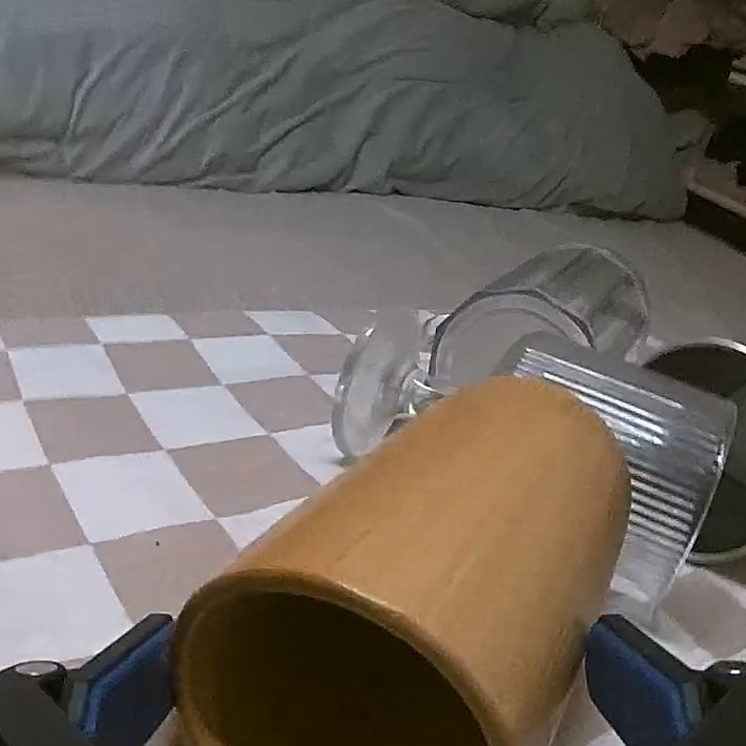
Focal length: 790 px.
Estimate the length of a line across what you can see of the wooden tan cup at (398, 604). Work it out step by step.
Physical size: about 6.0 cm
Edge pixels: (249, 547), (575, 671)
Apparent size = sqrt((575 - 249)^2 + (671 - 547)^2) = 349 px
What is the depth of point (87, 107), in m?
0.782
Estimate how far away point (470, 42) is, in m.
1.256
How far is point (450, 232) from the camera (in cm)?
97.2
